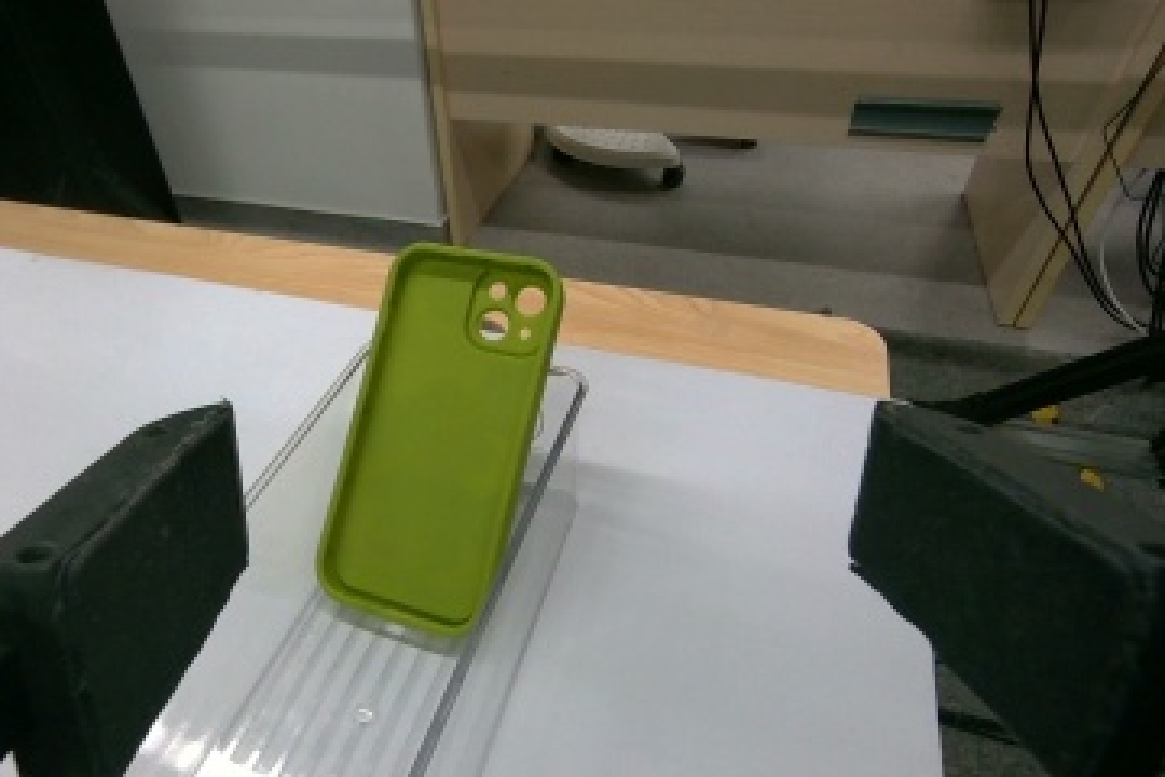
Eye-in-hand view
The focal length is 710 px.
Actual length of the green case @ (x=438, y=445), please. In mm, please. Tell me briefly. About 154 millimetres, I think.
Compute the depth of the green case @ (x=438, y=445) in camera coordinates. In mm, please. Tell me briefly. 289 millimetres, roughly.
